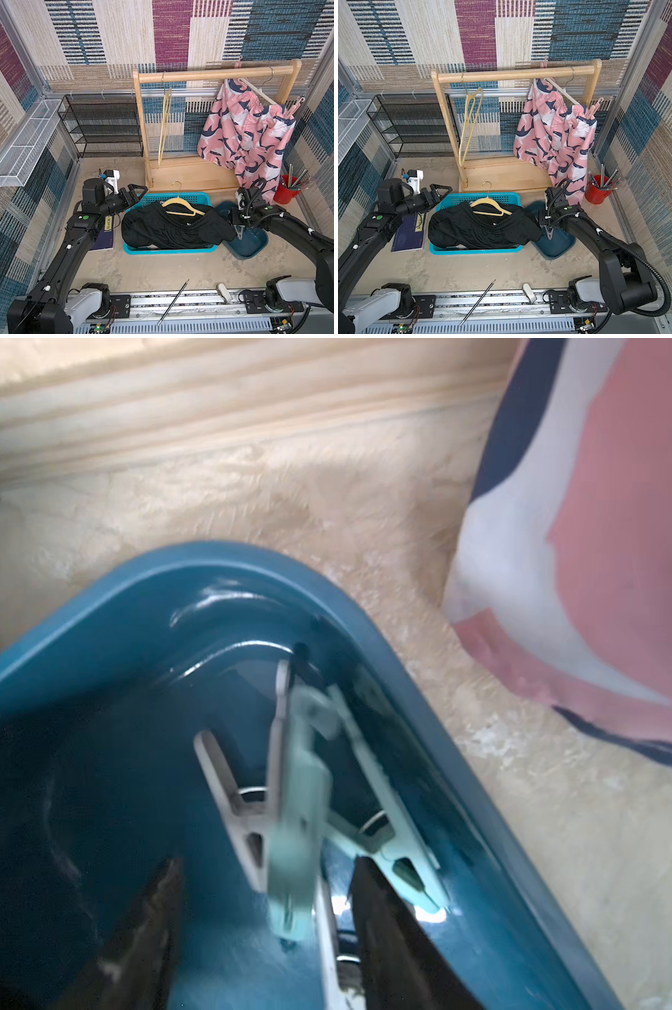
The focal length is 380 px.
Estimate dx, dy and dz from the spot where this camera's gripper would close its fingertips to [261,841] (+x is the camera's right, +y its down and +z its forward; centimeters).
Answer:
(-1.2, 0.9, 4.6)

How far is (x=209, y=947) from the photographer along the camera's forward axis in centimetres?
14.5

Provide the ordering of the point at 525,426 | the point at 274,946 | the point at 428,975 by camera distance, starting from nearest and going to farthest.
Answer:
the point at 428,975, the point at 525,426, the point at 274,946

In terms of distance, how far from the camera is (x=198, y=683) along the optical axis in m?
0.142

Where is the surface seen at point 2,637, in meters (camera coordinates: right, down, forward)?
(-0.151, -0.015, 0.147)

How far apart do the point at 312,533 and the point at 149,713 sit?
0.306 feet

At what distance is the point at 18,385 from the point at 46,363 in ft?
0.040

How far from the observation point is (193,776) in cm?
14.4

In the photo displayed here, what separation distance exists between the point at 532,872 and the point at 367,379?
5.42 inches

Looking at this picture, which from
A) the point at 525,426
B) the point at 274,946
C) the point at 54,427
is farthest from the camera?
the point at 274,946

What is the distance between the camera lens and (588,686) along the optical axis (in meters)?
0.094

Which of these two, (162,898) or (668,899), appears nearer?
(162,898)

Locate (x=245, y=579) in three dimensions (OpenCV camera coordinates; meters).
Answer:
(-0.023, -0.022, 0.092)

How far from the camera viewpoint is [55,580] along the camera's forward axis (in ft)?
0.484

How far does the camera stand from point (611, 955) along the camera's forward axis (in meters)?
0.151

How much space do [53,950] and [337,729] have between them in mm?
134

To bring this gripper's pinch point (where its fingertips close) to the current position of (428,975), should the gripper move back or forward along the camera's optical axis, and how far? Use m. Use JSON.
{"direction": "back", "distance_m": 0.029}

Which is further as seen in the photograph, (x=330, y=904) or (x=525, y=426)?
(x=330, y=904)

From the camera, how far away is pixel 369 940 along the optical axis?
8.5cm

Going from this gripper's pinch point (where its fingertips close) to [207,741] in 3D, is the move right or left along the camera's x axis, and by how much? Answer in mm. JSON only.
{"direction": "left", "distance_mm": 33}

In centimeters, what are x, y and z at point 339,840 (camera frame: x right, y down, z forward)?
(0.0, 5.4, 13.4)

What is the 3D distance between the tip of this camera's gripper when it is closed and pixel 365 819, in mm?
56

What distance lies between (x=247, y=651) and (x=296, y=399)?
8.4cm

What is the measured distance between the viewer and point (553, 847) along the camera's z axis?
15.1cm

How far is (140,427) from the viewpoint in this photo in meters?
0.127

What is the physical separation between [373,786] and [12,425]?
0.173 meters
